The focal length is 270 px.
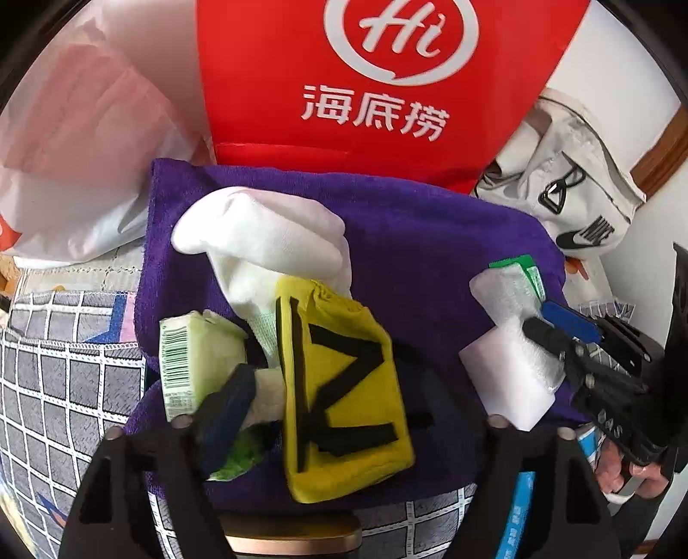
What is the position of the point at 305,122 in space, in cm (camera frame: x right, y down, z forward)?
(-2.2, -11.5, 14.3)

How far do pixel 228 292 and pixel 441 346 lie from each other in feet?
0.476

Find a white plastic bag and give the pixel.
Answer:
(78, 142)

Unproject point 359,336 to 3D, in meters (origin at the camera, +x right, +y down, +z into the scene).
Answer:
(0.010, 0.019, 0.133)

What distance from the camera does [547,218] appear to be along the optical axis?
20.9cm

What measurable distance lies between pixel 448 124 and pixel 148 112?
0.663 ft

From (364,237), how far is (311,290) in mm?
93

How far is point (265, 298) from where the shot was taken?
0.126m

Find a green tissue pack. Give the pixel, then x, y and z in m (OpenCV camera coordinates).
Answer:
(189, 357), at (-0.062, 0.024, 0.095)

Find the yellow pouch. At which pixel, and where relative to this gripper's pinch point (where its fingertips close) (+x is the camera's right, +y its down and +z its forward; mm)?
(344, 387), offset (3, 7, -11)

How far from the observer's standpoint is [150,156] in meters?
0.122

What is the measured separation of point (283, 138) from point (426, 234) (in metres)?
0.139

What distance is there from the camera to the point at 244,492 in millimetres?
106

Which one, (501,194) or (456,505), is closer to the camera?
(456,505)

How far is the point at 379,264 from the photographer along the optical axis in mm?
194

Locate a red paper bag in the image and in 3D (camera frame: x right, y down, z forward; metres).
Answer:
(379, 86), at (0.023, -0.126, 0.118)

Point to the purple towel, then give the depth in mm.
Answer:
[430, 241], 212 mm

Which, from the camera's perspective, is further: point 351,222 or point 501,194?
point 501,194

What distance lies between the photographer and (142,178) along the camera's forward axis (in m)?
0.125

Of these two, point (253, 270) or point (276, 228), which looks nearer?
point (276, 228)

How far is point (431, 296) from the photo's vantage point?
193 mm

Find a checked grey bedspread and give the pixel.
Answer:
(65, 387)

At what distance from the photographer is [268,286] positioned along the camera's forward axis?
124 millimetres
